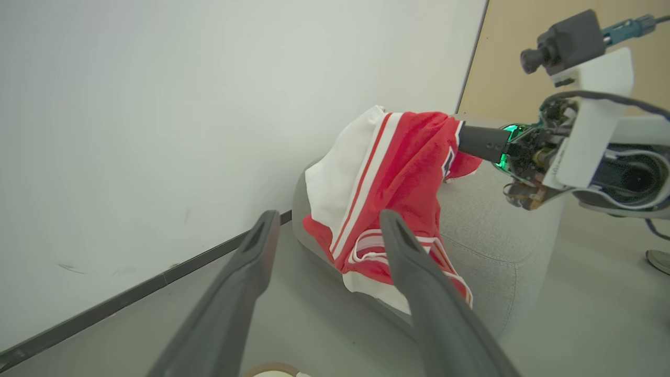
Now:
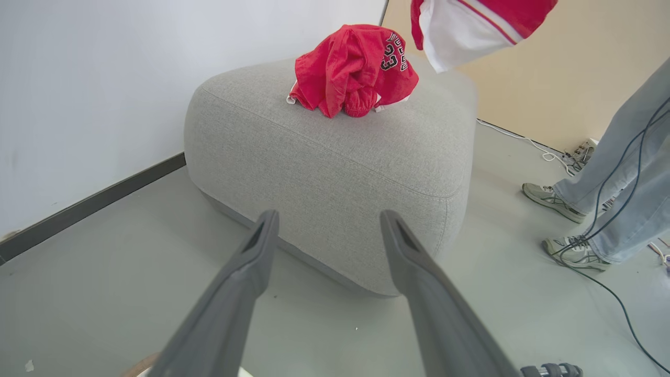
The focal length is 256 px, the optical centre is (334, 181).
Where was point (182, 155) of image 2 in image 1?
[290, 212]
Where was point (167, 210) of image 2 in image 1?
[274, 258]
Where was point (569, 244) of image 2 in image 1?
out of view
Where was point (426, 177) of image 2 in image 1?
[492, 243]
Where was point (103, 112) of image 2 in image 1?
[241, 183]
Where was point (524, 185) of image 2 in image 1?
[648, 253]
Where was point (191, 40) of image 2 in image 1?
[300, 129]
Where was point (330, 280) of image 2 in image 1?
[407, 338]
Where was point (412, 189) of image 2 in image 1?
[478, 253]
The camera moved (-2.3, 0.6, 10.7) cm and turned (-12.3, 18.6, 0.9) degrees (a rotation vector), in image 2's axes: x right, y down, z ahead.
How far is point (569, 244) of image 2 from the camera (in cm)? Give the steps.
Same point in image 1: out of view, so can't triangulate
Estimated depth ≈ 82.2 cm
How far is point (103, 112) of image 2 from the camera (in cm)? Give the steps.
Same point in image 1: (241, 183)
Lens distortion: too large to triangulate
Estimated depth ≈ 51.2 cm
